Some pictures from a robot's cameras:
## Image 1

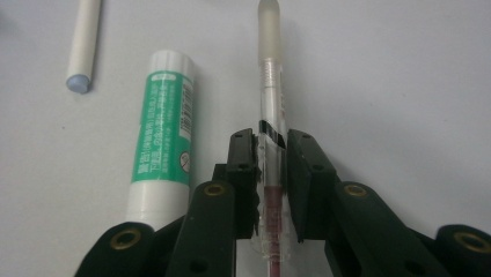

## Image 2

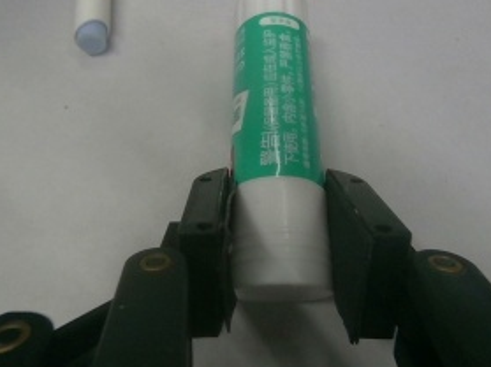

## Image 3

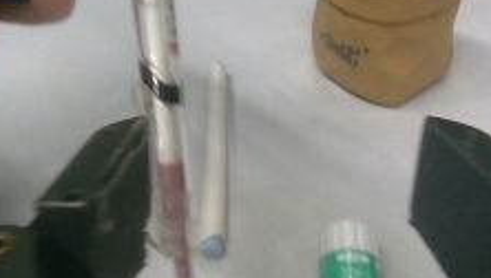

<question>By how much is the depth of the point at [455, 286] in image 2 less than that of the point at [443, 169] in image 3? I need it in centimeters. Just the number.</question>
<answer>2.8</answer>
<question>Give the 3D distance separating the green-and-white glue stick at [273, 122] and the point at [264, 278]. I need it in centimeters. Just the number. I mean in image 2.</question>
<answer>3.4</answer>
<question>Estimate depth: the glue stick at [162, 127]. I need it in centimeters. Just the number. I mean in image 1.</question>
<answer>11.3</answer>
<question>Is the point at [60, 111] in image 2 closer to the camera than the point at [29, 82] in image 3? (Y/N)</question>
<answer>Y</answer>
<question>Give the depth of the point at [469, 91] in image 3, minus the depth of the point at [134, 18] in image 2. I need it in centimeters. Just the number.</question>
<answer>13.8</answer>
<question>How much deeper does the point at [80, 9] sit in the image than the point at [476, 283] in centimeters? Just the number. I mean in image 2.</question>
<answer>7.1</answer>
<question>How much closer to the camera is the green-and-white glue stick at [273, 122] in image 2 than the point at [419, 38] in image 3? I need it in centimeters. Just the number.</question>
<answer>16.9</answer>
